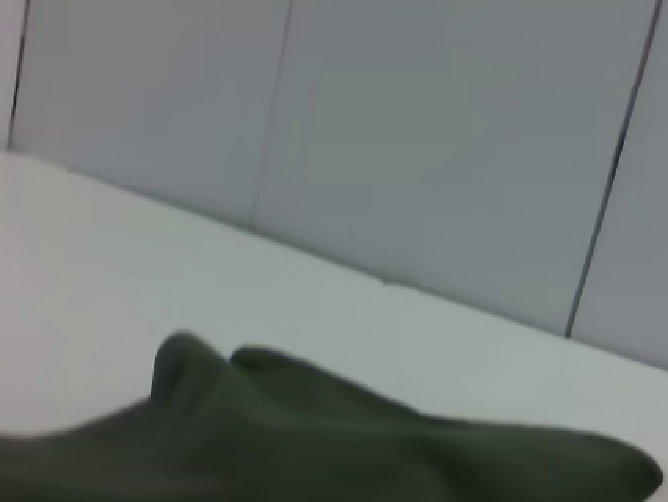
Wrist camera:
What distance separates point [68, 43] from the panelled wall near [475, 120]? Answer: About 0.567 m
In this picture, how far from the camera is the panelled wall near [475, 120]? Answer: About 0.956 m
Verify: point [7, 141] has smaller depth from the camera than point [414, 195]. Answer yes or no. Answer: No
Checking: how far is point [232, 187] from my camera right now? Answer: About 1.128 m
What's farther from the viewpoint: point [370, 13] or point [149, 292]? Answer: Point [370, 13]
